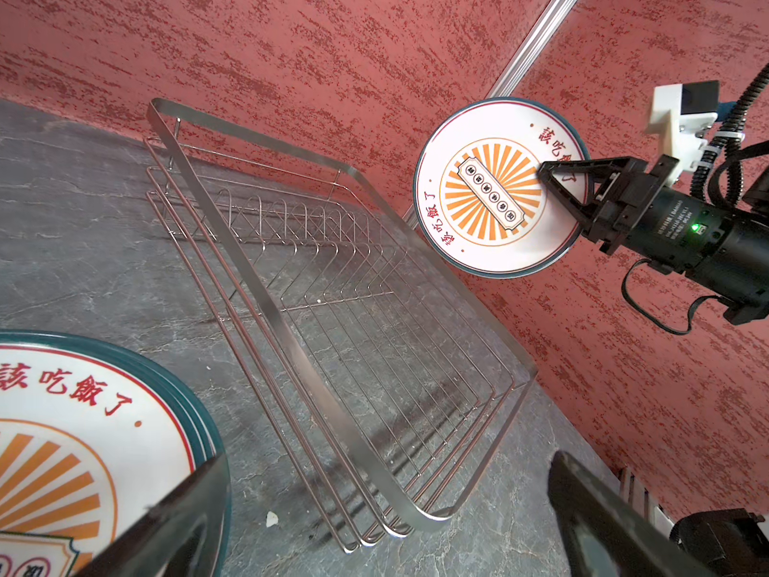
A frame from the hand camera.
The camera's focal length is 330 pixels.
To avoid the plate at column 492, row 221, the gripper should sidestep left.
Vertical direction in the photo, the dish rack at column 387, row 371 to the plate at column 492, row 221: up.
